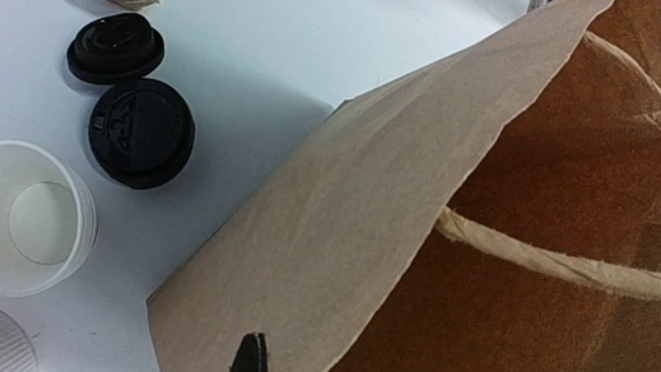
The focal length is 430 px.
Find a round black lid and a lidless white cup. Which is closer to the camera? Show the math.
Round black lid: pixel (142, 124), depth ≈ 34.4 cm
Lidless white cup: pixel (17, 209), depth ≈ 28.5 cm
Compare the depths: 28.5 < 34.4
Closer to the camera: lidless white cup
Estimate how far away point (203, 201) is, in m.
0.38
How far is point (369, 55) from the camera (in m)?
0.46
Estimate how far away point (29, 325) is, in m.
0.31
